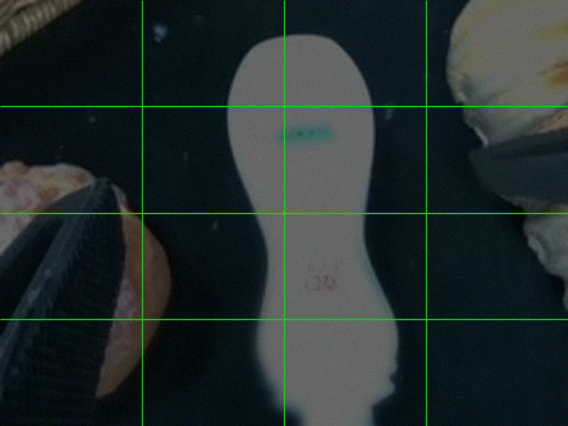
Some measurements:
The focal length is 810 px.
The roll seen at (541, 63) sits 0.274 m from the camera.
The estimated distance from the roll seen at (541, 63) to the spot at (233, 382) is 0.150 m.
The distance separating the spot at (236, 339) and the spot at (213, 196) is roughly 0.052 m.
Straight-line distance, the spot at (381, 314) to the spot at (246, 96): 0.084 m.
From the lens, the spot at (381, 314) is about 0.244 m away.
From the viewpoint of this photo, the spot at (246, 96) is 0.269 m away.
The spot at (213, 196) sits 0.288 m from the camera.
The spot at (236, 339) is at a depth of 0.269 m.
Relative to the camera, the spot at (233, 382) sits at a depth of 0.263 m.
